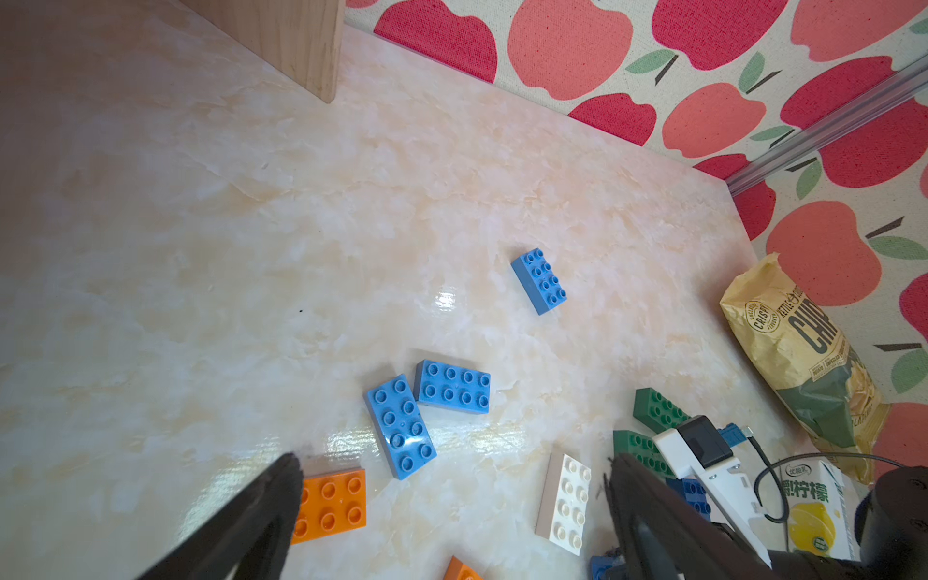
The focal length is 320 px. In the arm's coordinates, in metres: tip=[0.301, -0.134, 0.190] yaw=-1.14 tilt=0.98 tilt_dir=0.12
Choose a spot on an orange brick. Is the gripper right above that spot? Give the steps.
Orange brick: pixel (333, 502)
Going straight down, the gripper lands at: (361, 455)
Gap right in the picture ~ -0.017 m
Gap up in the picture ~ -0.025 m
Picture right, in the arm's axes = (cos(yaw), sin(yaw)) = (cos(-1.14), sin(-1.14)) = (0.418, -0.909)
Picture up, in the arm's axes = (-sin(yaw), cos(yaw)) = (0.909, 0.418)
Move = gap right * picture right + gap up * picture up = -0.017 * (0.418, -0.909) + (-0.025) * (0.909, 0.418) = (-0.030, 0.005) m
Target = tip + move = (0.301, -0.134) + (-0.030, 0.005) = (0.271, -0.129) m
Distance to move = sqrt((-0.030)**2 + 0.005**2) = 0.030 m
Lined up (within 0.02 m)? 0.030 >= 0.02, so no
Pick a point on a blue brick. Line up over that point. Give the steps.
Blue brick: pixel (404, 440)
Going straight down, the gripper lands at: (361, 455)
Gap right in the picture ~ 0.027 m
Gap up in the picture ~ 0.010 m
Picture right, in the arm's axes = (cos(yaw), sin(yaw)) = (cos(-1.14), sin(-1.14)) = (0.418, -0.909)
Picture up, in the arm's axes = (-sin(yaw), cos(yaw)) = (0.909, 0.418)
Move = gap right * picture right + gap up * picture up = 0.027 * (0.418, -0.909) + 0.010 * (0.909, 0.418) = (0.020, -0.020) m
Target = tip + move = (0.301, -0.134) + (0.020, -0.020) = (0.321, -0.154) m
Distance to move = sqrt(0.020**2 + (-0.020)**2) = 0.028 m
Lined up already (within 0.02 m)? 0.028 >= 0.02, so no
